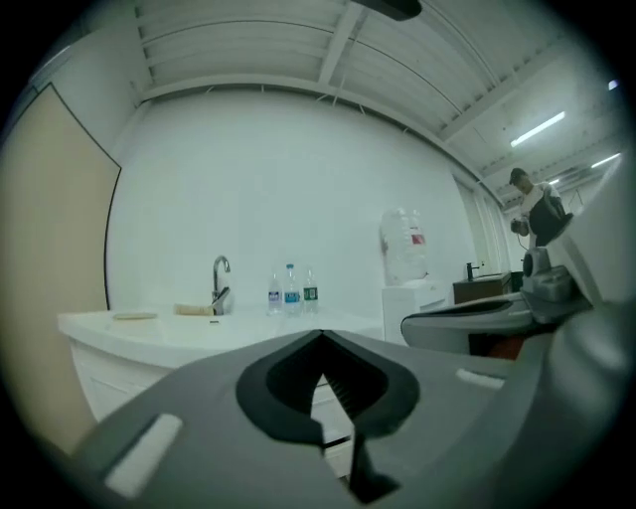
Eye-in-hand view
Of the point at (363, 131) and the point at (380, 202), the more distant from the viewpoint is the point at (363, 131).
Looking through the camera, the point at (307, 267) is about thirty-two inches away.
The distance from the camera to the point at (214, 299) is twenty-two inches.
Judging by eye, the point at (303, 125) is forty inches from the camera.
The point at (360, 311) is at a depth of thirty-four inches.
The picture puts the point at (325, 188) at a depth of thirty-seven inches.
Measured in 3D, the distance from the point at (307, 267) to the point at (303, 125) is forty-six inches.
